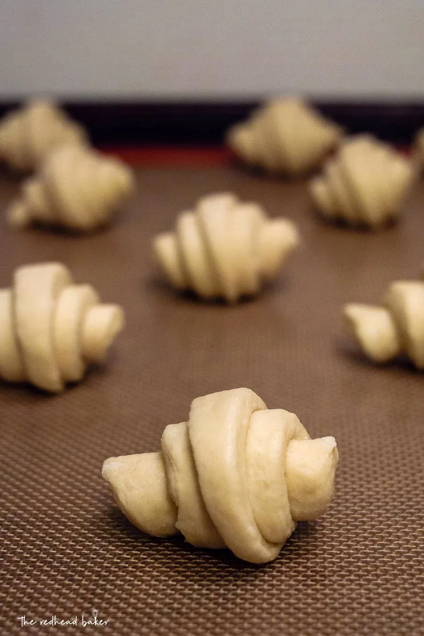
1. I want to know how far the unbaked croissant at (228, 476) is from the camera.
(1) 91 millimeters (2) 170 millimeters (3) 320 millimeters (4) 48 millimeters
(3) 320 millimeters
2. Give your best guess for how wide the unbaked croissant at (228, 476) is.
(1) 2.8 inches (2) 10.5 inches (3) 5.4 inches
(1) 2.8 inches
